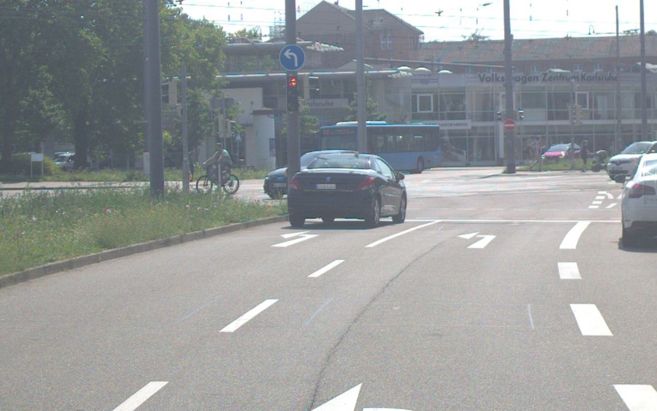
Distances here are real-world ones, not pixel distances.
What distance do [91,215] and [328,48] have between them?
14.2m

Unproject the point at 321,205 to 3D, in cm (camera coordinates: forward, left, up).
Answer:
(3243, 13, 0)

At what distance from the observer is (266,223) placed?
32528 mm

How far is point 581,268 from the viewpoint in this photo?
71.1 ft

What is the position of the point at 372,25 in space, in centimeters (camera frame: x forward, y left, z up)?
(4698, -119, 484)

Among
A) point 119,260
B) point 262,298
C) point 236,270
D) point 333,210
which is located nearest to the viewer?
point 262,298

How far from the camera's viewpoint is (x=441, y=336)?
46.7ft

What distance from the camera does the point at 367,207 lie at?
106ft

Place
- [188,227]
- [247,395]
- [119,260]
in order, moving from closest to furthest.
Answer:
[247,395] < [119,260] < [188,227]

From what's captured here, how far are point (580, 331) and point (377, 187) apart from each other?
17788 millimetres

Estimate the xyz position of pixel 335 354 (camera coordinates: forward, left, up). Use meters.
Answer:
(12.86, -0.05, -1.10)

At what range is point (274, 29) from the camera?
3976 centimetres

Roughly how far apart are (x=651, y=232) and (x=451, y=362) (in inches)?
562

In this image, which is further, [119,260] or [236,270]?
[119,260]

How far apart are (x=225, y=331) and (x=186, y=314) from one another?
5.10ft

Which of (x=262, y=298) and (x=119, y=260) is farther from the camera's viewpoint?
(x=119, y=260)

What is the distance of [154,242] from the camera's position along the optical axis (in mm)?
24617

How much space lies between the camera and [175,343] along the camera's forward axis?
13.7 metres

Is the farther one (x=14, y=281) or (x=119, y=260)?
(x=119, y=260)

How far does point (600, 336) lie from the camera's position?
14247 mm

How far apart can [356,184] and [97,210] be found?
5.68m

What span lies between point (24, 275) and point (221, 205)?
41.6 feet

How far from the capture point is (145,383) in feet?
37.2
